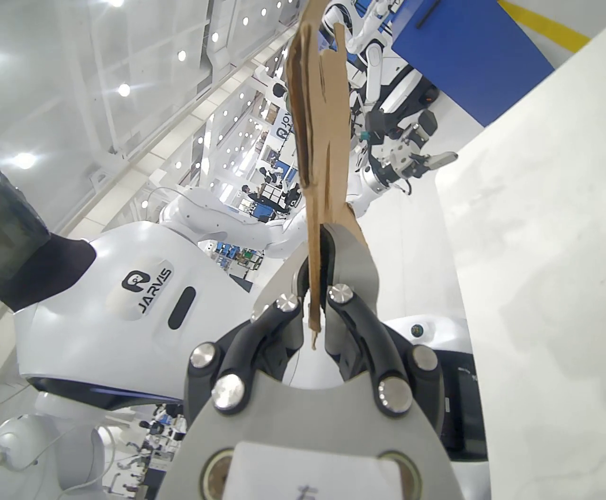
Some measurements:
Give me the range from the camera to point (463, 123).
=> Roughly 175.5 centimetres.
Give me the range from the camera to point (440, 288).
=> Roughly 123.7 centimetres.
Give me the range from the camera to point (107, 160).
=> Roughly 437.2 centimetres.
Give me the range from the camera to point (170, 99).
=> Roughly 502.9 centimetres.
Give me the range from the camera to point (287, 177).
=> Roughly 541.1 centimetres.
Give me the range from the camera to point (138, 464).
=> Roughly 341.8 centimetres.
